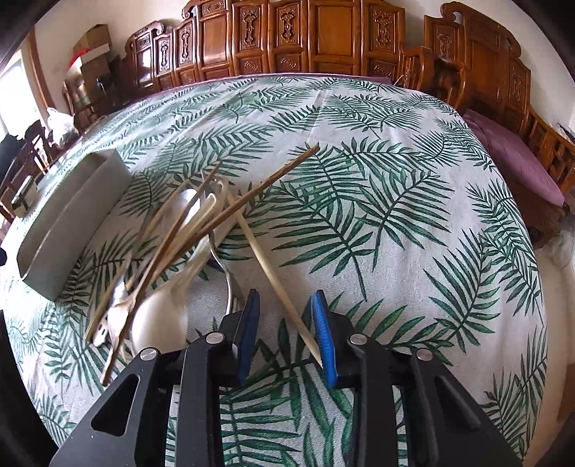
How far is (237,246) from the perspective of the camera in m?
0.17

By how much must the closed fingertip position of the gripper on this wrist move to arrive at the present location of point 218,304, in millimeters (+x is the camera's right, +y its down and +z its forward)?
(-47, 5, 11)

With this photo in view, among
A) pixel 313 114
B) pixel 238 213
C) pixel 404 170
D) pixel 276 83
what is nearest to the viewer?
pixel 238 213

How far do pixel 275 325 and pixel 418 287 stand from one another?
0.10 m

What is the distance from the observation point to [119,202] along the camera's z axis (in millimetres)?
221

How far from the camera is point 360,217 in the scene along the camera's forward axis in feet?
0.57

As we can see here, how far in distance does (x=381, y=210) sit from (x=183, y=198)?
184 millimetres

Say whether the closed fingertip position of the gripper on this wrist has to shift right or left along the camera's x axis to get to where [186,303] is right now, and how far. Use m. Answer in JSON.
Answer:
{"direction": "left", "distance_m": 0.071}

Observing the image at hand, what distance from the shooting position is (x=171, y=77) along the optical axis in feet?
3.56

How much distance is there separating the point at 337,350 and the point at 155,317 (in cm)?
10.2

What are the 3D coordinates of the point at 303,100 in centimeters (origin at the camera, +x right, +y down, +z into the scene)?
(3.2, -25.6, 33.8)

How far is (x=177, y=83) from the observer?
1.11 metres

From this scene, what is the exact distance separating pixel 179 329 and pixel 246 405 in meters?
0.06

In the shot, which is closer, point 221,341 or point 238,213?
point 221,341

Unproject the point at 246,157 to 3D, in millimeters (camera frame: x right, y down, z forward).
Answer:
(-45, -95, 234)

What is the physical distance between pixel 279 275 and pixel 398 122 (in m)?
0.30

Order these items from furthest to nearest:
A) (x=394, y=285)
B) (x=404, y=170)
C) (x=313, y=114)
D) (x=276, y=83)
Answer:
1. (x=276, y=83)
2. (x=313, y=114)
3. (x=404, y=170)
4. (x=394, y=285)

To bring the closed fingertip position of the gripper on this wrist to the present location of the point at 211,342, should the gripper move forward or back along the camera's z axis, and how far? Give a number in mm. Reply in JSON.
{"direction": "back", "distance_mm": 54}

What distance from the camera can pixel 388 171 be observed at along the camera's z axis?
203 mm

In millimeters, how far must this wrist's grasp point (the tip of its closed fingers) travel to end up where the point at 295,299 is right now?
11

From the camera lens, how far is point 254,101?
1.153 feet

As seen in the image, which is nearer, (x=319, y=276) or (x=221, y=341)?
(x=221, y=341)

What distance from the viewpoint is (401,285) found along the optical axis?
136mm

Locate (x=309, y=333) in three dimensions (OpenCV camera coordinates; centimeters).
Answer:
(1.4, 5.5, 12.5)

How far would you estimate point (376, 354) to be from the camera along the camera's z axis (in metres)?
0.07

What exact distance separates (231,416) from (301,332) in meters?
0.07

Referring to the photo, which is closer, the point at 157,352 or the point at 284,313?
the point at 157,352
